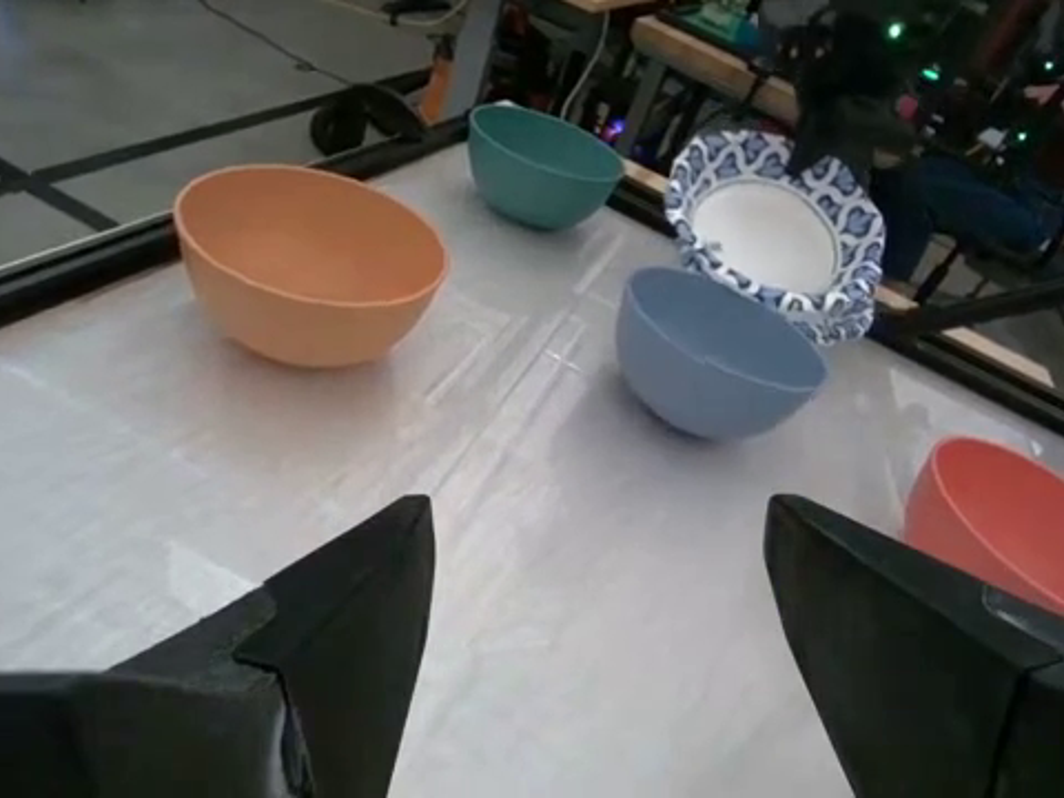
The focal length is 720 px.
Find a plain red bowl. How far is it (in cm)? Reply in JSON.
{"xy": [1003, 519], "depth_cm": 49.5}
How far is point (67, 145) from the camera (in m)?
1.937
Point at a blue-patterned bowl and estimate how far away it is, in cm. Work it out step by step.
Pixel: (781, 233)
Endpoints: (674, 163), (878, 280)
Apparent size = √((878 − 674)² + (280 − 163)²) = 235 px
Real size ≈ 19.3 cm
Distance = focal length × real size ÷ apparent size = 720 × 19.3 ÷ 235 = 59.1 cm
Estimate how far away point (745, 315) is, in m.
0.531
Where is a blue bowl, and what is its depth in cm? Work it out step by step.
Pixel: (732, 389)
Endpoints: (618, 315), (800, 408)
Apparent size = √((800 − 618)² + (408 − 315)²) = 204 px
Real size ≈ 12.4 cm
Distance = focal length × real size ÷ apparent size = 720 × 12.4 ÷ 204 = 43.8 cm
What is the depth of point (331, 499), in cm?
35.2
